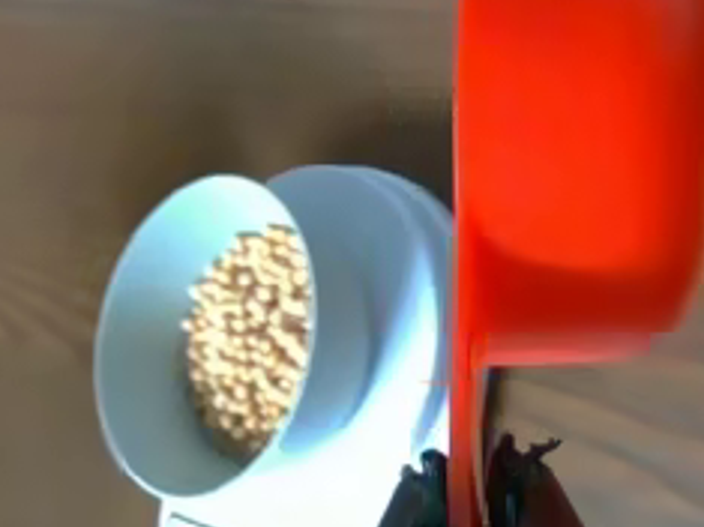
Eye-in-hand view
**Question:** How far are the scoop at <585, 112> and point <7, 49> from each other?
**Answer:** My estimate is 65.4 centimetres.

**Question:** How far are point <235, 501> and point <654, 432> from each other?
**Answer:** My estimate is 18.4 centimetres.

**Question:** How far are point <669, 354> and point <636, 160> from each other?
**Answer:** My estimate is 25.0 centimetres.

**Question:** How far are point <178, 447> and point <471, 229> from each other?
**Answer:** My estimate is 31.7 centimetres.

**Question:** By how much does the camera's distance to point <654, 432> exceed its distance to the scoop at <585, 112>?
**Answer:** 23.2 centimetres, approximately.

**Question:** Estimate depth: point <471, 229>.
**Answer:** Roughly 10.2 centimetres from the viewpoint.

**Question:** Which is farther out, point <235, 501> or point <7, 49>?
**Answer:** Point <7, 49>, I'd say.

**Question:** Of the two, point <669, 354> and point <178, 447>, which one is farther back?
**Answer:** point <178, 447>

